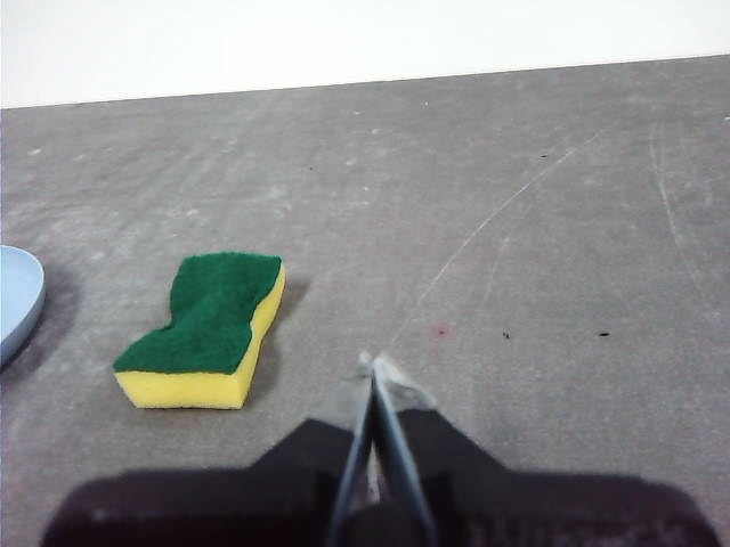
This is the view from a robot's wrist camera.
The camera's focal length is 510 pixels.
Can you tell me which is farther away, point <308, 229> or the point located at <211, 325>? Point <308, 229>
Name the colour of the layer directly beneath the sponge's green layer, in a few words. A yellow layer
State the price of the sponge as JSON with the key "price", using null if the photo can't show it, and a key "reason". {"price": null, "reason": "The photo can't show what the sponge cost."}
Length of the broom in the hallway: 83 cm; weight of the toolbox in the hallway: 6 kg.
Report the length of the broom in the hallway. The broom in the hallway is 83 cm long.
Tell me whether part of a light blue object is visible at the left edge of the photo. Yes, part of a light blue object is visible at the left edge.
